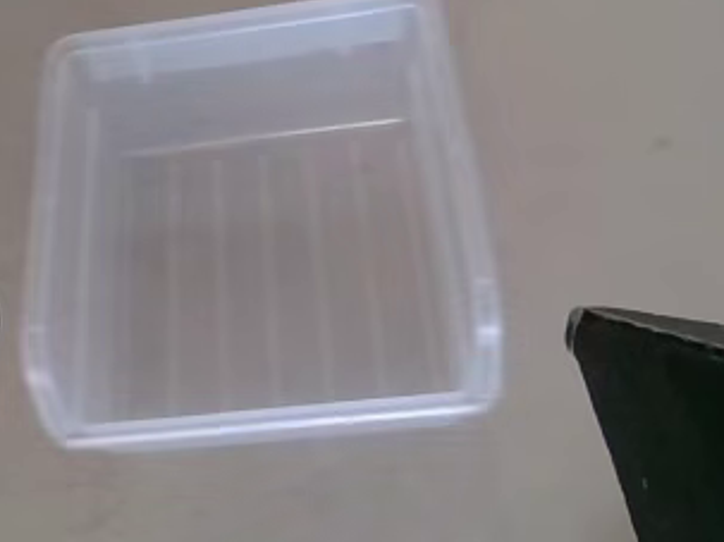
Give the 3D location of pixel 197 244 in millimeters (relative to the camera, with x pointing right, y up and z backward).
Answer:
(-47, 7, -266)

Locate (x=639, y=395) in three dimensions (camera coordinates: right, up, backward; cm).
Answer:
(2.6, -1.2, -9.7)

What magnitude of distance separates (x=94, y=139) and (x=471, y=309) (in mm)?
112

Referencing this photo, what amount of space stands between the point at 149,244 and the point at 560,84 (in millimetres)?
129

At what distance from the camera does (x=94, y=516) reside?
0.232m

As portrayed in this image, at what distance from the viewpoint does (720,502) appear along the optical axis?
3.34 inches

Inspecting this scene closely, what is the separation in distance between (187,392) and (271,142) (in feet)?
0.259

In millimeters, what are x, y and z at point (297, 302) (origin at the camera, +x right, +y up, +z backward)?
(-18, -8, -256)

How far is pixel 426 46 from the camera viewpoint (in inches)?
9.79

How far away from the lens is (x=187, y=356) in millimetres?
250

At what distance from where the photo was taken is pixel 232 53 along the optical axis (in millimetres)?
252

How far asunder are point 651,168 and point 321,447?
4.66 inches

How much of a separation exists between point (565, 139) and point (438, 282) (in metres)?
0.059

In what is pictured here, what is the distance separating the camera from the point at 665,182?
0.270m

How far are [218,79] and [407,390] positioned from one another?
9.8 cm

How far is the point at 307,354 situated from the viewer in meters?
0.248

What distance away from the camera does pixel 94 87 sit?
250 mm

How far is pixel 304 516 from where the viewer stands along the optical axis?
0.233 m
